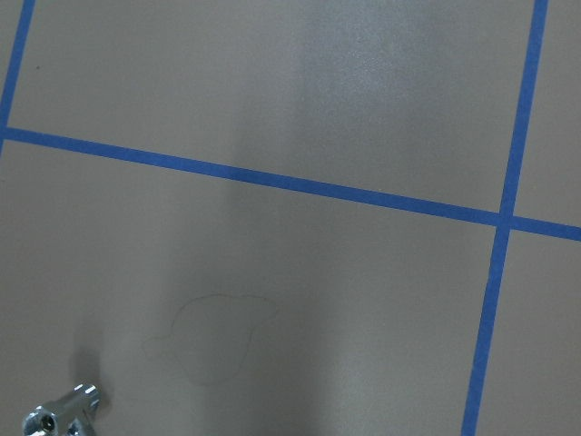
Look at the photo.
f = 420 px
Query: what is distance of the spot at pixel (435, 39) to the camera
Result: 12.6 in
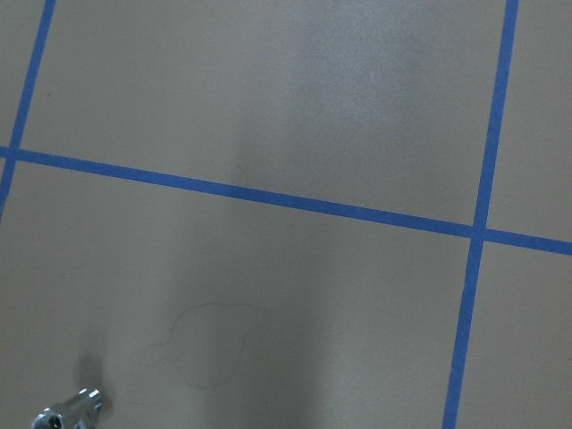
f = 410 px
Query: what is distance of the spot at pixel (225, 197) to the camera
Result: 13.7 in
